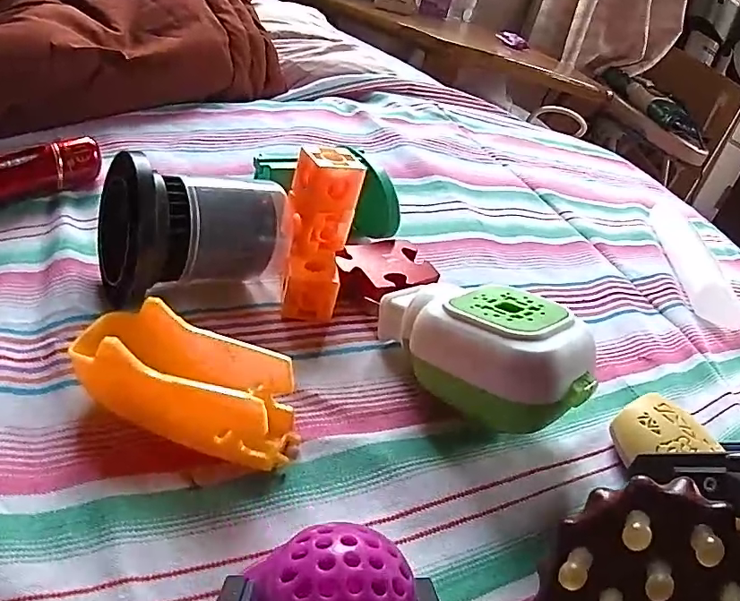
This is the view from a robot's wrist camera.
**Question:** The point at x=465, y=262 is how far from the camera, in inches? Number only.
**Answer:** 11.2

**Question:** For this image, determine the depth of the point at x=580, y=335. I need it in inches. Number only.
**Answer:** 6.7

**Question:** Could you figure out which of the point at x=272, y=285 and the point at x=210, y=167 is farther away?
**Answer:** point at x=210, y=167

**Question:** Depth estimate for the point at x=15, y=419, please. I need it in inches. Number only.
**Answer:** 5.4

**Question:** How far from the camera would you say the point at x=155, y=93 is, in inches? Number only.
**Answer:** 13.8

